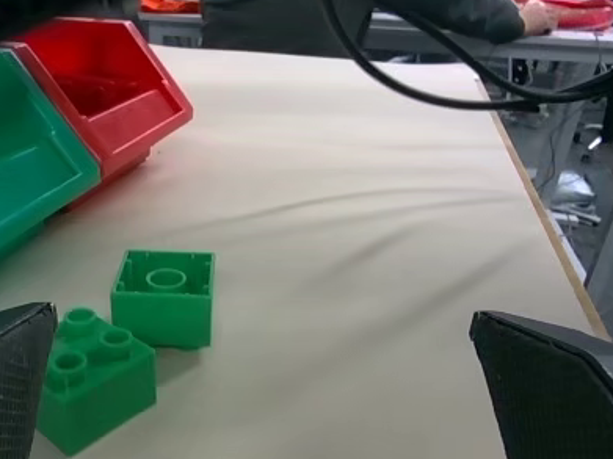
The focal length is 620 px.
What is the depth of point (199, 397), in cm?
18.9
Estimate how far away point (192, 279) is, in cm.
21.7
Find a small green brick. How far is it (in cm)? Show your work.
Position in the image: (162, 293)
Edge pixels: (111, 297), (212, 301)
Size in pixels = √((212 - 111)² + (301 - 297)²) = 101 px
Real size ≈ 3.2 cm
Distance = focal length · real size / size in pixels = 620 · 3.2 / 101 = 19.6 cm
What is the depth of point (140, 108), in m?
0.334
